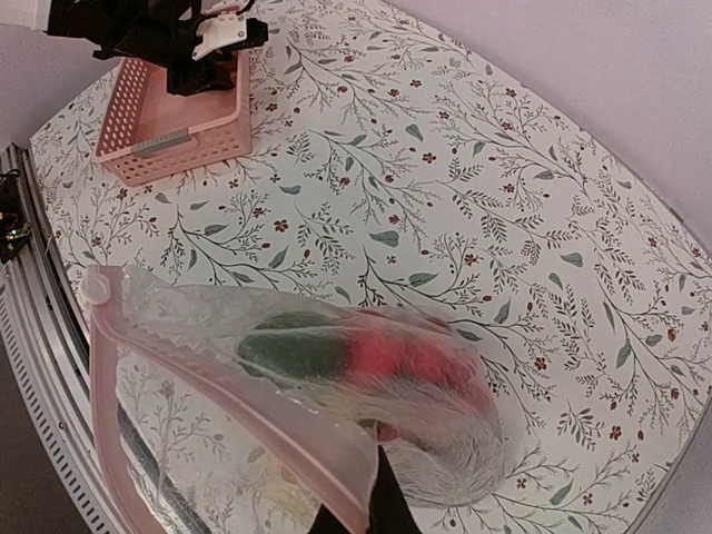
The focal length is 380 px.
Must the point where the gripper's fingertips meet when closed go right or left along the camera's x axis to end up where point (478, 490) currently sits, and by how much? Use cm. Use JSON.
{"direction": "right", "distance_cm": 11.8}

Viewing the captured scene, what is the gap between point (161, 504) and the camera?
315mm

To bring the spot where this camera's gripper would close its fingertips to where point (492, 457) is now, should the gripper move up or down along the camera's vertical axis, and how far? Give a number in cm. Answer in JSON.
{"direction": "down", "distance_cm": 13.7}

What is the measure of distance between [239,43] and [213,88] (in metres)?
0.11

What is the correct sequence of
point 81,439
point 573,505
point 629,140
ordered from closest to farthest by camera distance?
point 573,505, point 81,439, point 629,140

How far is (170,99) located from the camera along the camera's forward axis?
0.52 m

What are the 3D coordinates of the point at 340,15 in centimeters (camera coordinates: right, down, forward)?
(-3.1, -45.7, 59.2)

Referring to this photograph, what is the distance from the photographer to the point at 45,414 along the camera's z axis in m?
0.35

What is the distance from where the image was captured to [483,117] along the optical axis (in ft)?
1.58

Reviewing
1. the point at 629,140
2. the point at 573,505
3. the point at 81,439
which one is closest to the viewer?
the point at 573,505

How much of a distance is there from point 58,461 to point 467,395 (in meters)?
0.49

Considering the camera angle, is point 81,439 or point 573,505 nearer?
point 573,505

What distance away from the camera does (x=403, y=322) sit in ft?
1.23

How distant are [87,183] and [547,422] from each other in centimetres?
69.6

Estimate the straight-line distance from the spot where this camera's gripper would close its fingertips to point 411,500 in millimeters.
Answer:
286

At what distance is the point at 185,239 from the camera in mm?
430

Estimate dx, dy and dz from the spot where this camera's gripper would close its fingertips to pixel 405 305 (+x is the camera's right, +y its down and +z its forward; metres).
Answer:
(0.048, -0.010, 0.297)

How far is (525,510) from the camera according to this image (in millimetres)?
304

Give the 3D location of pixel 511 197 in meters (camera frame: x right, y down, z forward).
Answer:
(0.187, -0.082, 0.434)

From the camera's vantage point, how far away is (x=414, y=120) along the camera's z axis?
48.3 centimetres

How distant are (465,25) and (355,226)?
1.343ft

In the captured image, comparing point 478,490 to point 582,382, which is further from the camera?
point 582,382

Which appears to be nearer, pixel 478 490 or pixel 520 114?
pixel 478 490

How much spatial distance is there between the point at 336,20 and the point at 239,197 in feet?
1.30

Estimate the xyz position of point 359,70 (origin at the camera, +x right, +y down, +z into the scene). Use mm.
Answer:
(3, -294, 526)

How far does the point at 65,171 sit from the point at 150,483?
0.50 meters

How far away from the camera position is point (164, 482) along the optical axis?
0.33m
